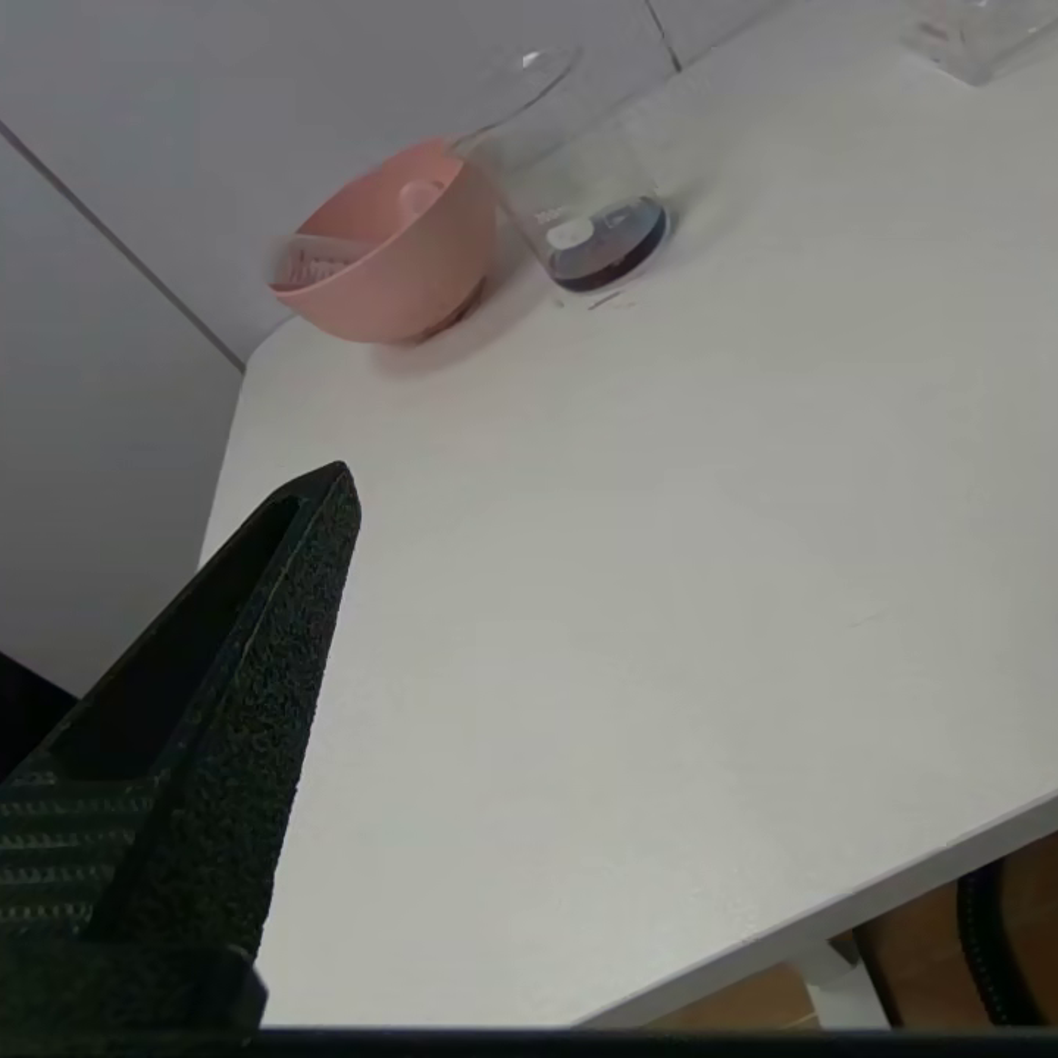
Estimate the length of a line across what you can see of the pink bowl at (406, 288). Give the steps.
Physical size ≈ 12.7 cm
Opposite edges: (322, 328), (479, 171)
Size in the image = √((479 − 322)² + (328 − 171)²) = 222 px
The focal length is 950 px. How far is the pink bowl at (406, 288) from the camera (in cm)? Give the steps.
Depth = focal length × physical size / size in the image = 950 × 12.7 / 222 = 54.3 cm
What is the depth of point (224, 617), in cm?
9.2
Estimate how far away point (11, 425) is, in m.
0.74
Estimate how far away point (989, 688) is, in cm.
26.3
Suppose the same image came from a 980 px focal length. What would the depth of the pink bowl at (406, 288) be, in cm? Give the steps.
Depth = focal length × physical size / size in the image = 980 × 12.7 / 222 = 56.1 cm
